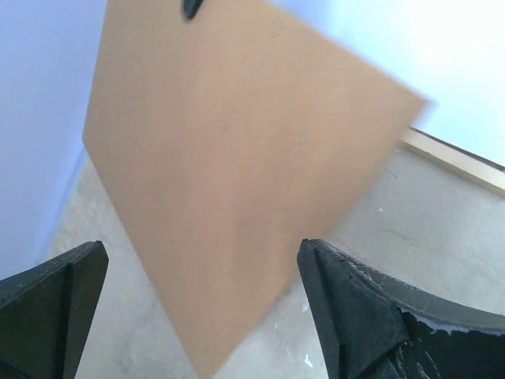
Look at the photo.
**how far forward along the approach axis is the white sheet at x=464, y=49 relative to the finger tips
Round it.**
29 centimetres

**How far away from the fingertips is the light wooden moulding? Round it.**
34 centimetres

**How far do I shift left or right to line up with the white sheet? Round it.**
28 centimetres to the right

